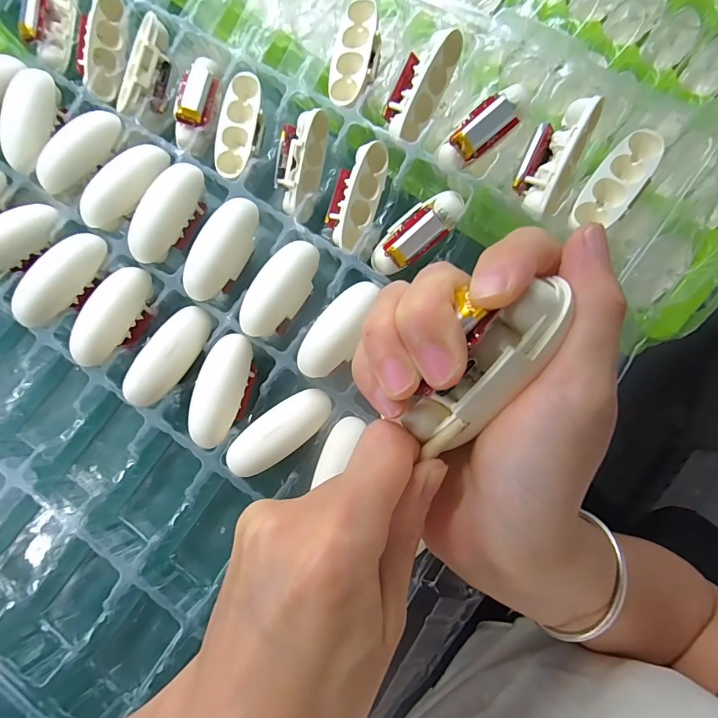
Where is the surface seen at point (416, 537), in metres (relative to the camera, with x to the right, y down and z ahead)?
(0.017, 0.054, 0.123)

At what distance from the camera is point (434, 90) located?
24.1 centimetres

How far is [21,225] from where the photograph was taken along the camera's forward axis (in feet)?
0.882

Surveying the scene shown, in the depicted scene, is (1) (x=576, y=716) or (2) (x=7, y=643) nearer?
(1) (x=576, y=716)

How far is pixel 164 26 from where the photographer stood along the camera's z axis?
271mm

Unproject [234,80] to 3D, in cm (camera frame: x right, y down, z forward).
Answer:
(-7.9, -17.7, 25.9)

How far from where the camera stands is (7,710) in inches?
8.08

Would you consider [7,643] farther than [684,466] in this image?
No

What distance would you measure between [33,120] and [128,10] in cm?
9.8

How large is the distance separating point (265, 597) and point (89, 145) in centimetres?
29.6

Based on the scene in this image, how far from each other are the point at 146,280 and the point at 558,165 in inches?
9.86

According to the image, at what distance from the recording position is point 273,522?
11.7 cm

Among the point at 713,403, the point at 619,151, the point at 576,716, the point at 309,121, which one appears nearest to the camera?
the point at 576,716

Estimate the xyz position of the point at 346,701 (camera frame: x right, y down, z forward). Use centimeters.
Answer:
(-0.3, 9.1, 10.9)

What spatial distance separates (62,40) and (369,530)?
0.394 m

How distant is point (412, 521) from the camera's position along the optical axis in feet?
0.402

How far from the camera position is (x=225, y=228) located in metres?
0.243

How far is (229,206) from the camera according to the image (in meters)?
0.244

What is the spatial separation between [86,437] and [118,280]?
0.340 feet

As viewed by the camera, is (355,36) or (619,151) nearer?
(619,151)

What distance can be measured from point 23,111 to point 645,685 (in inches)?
18.66

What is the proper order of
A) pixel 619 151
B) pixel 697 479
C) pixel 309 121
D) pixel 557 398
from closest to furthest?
pixel 557 398 → pixel 619 151 → pixel 309 121 → pixel 697 479

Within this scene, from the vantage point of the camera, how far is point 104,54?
11.37 inches
